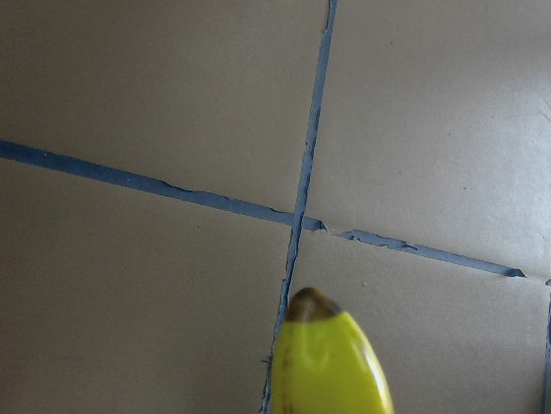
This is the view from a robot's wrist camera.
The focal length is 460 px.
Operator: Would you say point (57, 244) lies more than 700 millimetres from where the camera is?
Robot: No.
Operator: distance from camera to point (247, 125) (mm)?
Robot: 347 millimetres.
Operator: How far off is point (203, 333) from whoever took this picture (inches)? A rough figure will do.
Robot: 13 inches.
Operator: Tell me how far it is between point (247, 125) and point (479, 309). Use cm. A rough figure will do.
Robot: 33 centimetres.
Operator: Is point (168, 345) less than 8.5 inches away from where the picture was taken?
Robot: No.
